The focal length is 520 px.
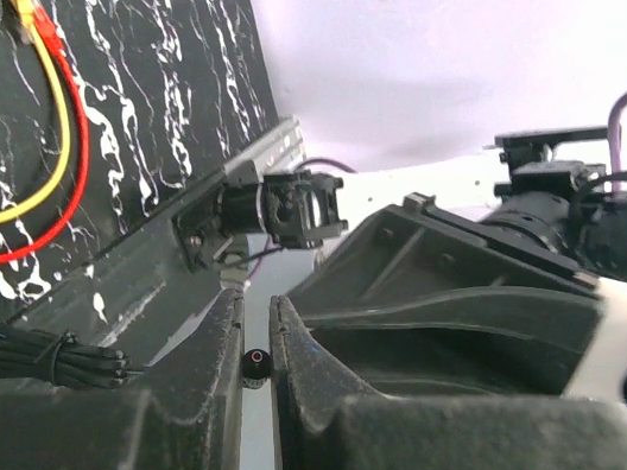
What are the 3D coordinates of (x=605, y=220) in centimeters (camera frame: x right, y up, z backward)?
(14.7, 0.7, -27.3)

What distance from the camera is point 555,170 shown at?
346mm

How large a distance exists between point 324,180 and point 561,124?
0.387 m

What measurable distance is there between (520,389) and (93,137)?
37.5cm

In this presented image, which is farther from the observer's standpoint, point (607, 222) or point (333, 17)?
point (333, 17)

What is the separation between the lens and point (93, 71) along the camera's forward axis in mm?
431

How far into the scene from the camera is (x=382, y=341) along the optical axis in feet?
0.740

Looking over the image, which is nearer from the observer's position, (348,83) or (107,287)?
(107,287)

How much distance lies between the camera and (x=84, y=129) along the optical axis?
413 mm

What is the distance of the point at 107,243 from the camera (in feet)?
1.440

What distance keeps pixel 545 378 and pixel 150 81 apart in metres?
0.441

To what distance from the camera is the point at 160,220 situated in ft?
1.682

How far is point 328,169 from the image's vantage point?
871mm

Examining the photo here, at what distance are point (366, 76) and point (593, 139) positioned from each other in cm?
33.9

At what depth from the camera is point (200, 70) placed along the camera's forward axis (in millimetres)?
593

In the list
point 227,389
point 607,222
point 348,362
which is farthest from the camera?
point 607,222

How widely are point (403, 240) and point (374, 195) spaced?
1.077ft

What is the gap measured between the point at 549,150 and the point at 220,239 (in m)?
0.367

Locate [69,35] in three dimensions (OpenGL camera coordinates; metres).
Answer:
(-0.202, 0.166, -0.407)

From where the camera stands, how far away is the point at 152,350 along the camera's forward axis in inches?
19.15

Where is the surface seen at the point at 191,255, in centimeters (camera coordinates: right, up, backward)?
(-13.5, -2.3, -55.5)

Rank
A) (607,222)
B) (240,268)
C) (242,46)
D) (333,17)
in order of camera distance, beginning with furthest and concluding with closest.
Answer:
(333,17)
(242,46)
(240,268)
(607,222)
